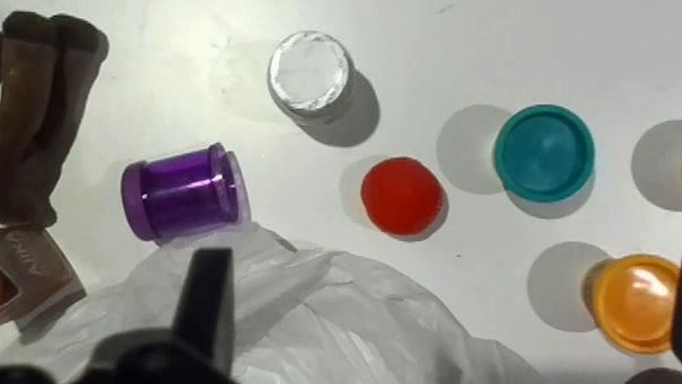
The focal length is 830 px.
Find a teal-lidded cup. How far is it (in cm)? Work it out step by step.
Pixel: (546, 141)
Edges: (493, 153), (594, 153)
Apparent span = 594 - 493 = 101 px
Real span ~ 5.1 cm
Depth = focal length * real span / apparent span = 830 * 5.1 / 101 = 41.9 cm
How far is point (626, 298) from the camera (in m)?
0.425
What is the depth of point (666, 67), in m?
0.476
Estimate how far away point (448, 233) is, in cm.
48.4
